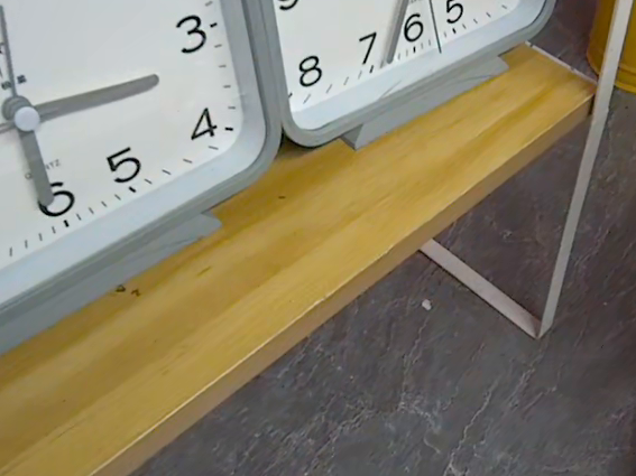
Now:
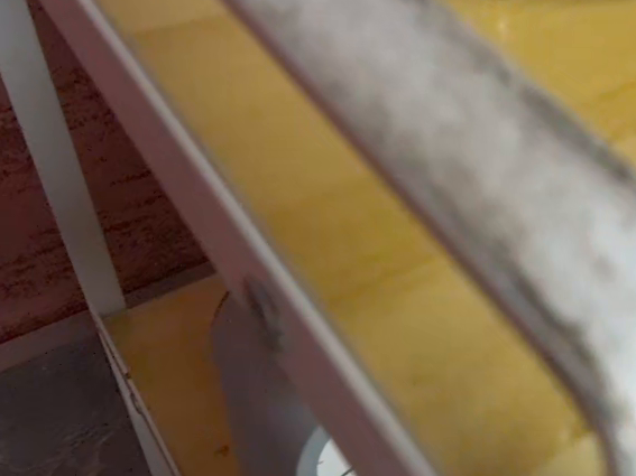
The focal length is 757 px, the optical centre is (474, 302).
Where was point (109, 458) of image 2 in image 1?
out of view
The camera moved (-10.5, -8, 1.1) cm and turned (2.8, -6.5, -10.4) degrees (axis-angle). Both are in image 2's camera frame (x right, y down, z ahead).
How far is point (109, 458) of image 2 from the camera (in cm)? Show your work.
Match in image 1: out of view, so can't triangulate
Depth by eye ≈ 41.3 cm
